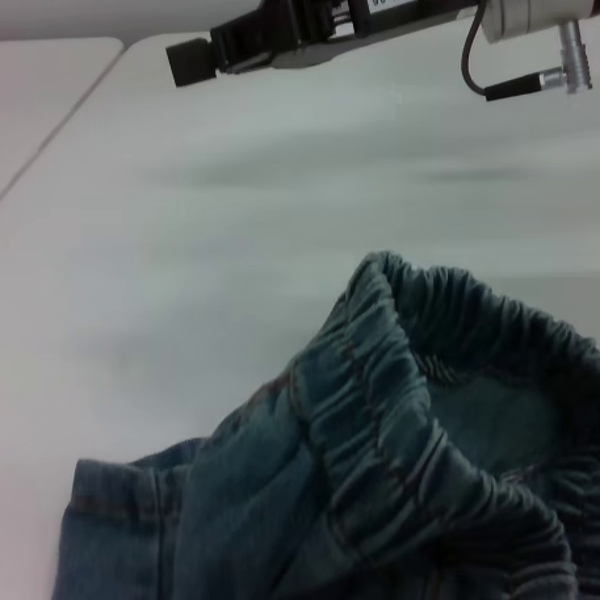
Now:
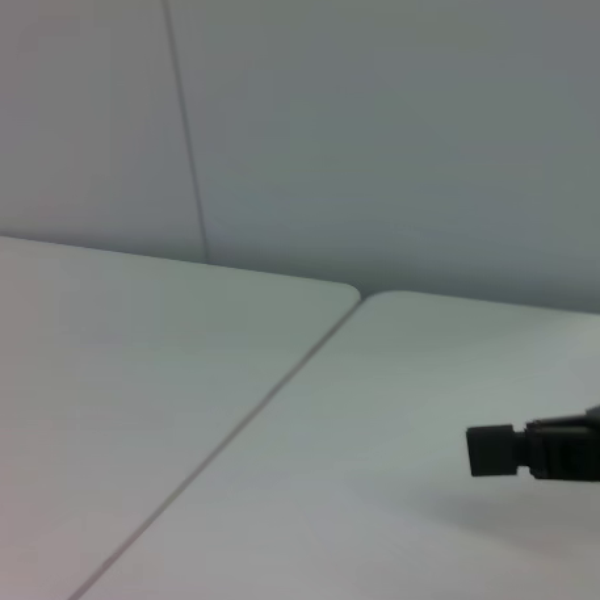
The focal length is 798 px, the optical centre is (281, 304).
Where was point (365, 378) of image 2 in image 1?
[134, 113]
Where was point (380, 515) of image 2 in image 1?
[156, 213]
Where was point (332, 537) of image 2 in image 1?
[117, 237]
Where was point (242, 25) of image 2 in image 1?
out of view
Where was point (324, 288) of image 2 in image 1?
[88, 44]
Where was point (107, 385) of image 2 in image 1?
out of view
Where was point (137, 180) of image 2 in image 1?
out of view
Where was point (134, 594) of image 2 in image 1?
out of view
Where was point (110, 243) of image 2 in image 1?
out of view
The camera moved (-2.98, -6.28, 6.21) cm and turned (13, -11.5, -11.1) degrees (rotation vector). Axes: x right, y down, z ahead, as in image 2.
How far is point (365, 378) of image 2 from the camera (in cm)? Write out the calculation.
In image 1: (134, 113)
Lens distortion: small
Corrected for the turn = (134, 113) rotated by (-13, 11.5, 11.1) degrees = (318, 290)
Parallax in y = 290 − 378 = -88 px
Pixels from centre = 290 − 304 = -14 px
Depth = (focal length × move down − pixels from centre × move ahead) ÷ parallax = (798 × (-6.28) − (-14) × 6.21) ÷ (-88) = (-5011.44 − (-86.94)) ÷ (-88) = -4924.5 ÷ (-88) = 56.0 cm
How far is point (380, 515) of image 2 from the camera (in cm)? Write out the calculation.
In image 1: (156, 213)
Lens distortion: small
Corrected for the turn = (156, 213) rotated by (-13, 11.5, 11.1) degrees = (319, 388)
Parallax in y = 388 − 515 = -127 px
Pixels from centre = 388 − 304 = 84 px
Depth = (focal length × move down − pixels from centre × move ahead) ÷ parallax = (798 × (-6.28) − 84 × 6.21) ÷ (-127) = (-5011.44 − 521.64) ÷ (-127) = -5533.08 ÷ (-127) = 43.6 cm
